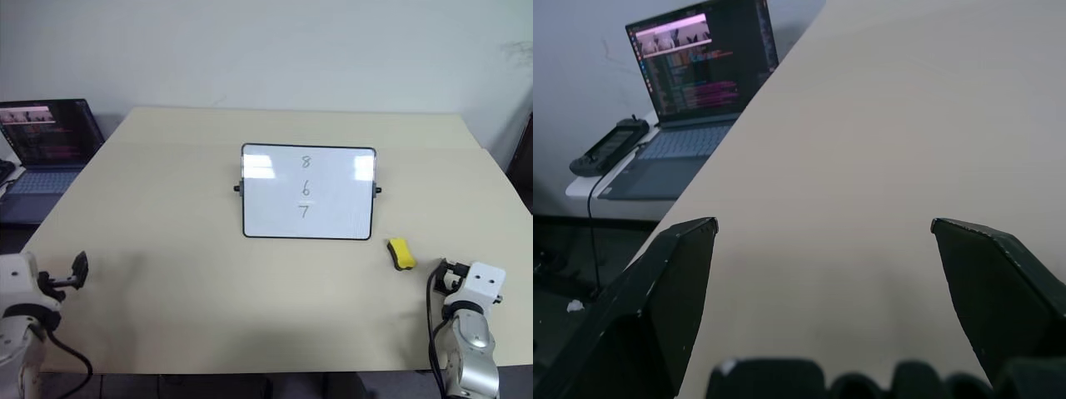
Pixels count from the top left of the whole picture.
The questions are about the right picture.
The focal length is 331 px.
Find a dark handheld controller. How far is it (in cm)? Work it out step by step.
Position in the image: (612, 146)
Endpoints: (579, 175), (644, 120)
Size in the image = √((644 - 579)² + (175 - 120)²) = 85 px
Physical size ≈ 21.0 cm
Distance from the camera = focal length · physical size / size in the image = 331 · 21.0 / 85 = 81.8 cm
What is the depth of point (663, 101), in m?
0.84
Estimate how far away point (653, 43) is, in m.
0.79
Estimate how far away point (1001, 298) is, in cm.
7.2
